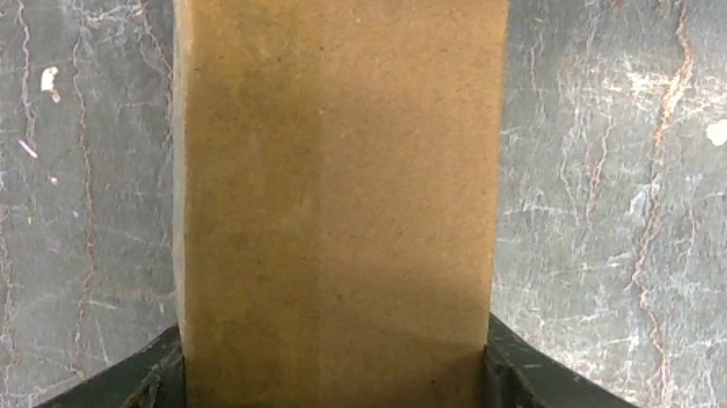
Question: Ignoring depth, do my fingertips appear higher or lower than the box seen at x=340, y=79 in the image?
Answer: lower

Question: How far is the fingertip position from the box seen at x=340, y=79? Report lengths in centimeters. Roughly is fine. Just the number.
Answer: 7

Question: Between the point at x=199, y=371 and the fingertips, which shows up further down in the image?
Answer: the point at x=199, y=371

